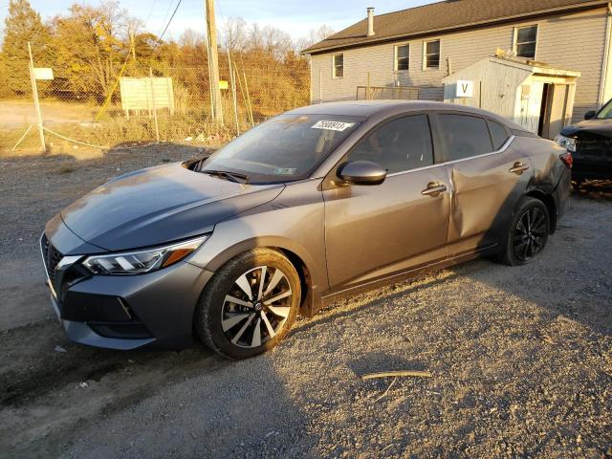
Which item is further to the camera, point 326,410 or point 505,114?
point 505,114

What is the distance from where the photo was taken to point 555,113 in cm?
1675

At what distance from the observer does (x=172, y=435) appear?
7.73 feet

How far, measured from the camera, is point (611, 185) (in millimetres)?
7766

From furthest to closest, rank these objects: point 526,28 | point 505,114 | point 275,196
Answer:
point 526,28, point 505,114, point 275,196

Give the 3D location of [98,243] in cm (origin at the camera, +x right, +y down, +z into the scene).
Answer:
(-120, 8, 270)

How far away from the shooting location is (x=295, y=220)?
303 centimetres

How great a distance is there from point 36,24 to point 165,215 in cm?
3567

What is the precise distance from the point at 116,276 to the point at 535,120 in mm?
16436

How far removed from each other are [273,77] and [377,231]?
1924 cm

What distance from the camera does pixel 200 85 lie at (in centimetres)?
1806

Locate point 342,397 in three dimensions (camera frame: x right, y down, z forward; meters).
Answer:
(0.21, 0.95, 2.64)

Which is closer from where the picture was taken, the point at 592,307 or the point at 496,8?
the point at 592,307

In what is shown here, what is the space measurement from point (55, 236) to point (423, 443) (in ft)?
8.23

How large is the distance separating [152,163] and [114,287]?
8.78 metres

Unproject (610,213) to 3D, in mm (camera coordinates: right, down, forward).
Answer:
(4423, -229, 6797)

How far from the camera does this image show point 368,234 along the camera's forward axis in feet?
11.0

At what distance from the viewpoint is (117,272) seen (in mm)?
2594

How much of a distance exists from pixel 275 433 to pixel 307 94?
78.6ft

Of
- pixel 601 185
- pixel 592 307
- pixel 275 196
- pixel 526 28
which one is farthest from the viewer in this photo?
pixel 526 28

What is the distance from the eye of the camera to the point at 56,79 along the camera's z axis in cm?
1522

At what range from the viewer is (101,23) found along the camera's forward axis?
3069 cm

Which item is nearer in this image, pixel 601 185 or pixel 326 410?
pixel 326 410
